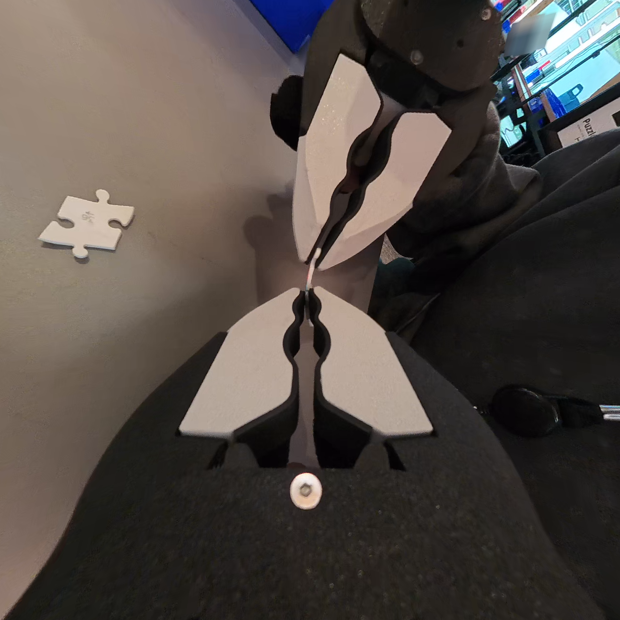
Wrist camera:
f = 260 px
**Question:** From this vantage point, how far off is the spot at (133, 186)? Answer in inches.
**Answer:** The spot at (133, 186) sits about 5.9 inches away.

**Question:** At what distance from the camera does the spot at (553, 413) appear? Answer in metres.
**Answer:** The camera is 0.178 metres from the spot at (553, 413).

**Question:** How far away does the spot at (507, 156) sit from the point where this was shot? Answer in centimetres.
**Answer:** About 244.8 centimetres from the camera.

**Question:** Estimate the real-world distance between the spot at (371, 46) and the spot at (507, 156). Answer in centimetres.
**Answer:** Around 324.4 centimetres, point to point.

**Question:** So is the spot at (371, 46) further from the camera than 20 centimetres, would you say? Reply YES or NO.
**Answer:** NO.

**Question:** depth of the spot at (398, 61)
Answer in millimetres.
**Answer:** The camera is 120 millimetres from the spot at (398, 61).

